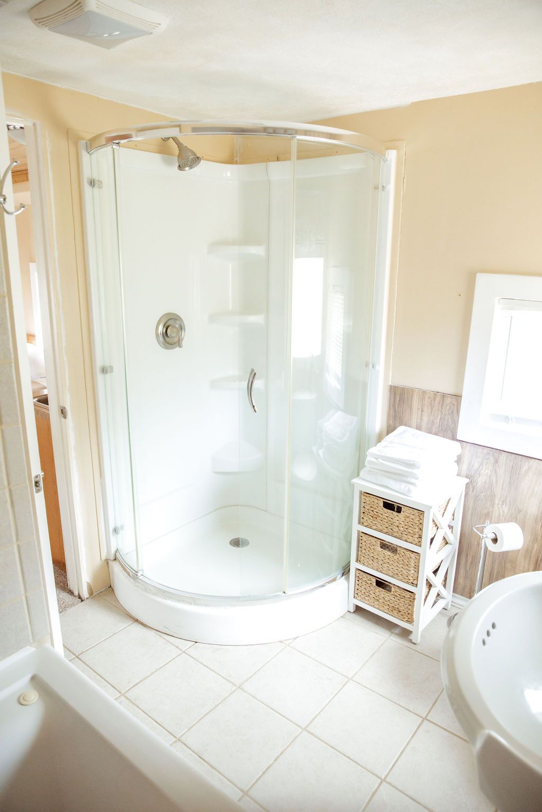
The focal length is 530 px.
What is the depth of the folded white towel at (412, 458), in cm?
223.6
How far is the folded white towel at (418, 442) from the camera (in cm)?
232.4
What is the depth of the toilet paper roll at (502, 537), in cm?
205.5
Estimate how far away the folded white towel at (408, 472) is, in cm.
222.7
